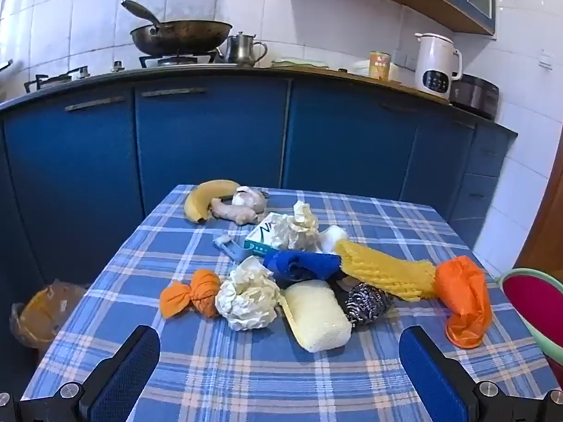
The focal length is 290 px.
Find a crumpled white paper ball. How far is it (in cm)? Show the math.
Position in the image: (248, 293)
Edges: (229, 274), (269, 323)
Size in pixels = sqrt((269 - 229)^2 + (323 - 274)^2) = 63 px
Real size: about 5.5 cm
Depth = focal length * real size / size in pixels = 290 * 5.5 / 63 = 25.3 cm
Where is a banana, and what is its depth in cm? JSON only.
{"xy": [208, 198], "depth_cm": 45.7}
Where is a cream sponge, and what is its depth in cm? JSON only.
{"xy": [319, 316], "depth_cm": 25.1}
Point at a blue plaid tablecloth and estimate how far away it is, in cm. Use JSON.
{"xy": [252, 401], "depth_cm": 19.8}
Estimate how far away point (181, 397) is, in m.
0.192
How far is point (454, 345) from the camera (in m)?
0.252
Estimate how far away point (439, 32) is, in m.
1.127
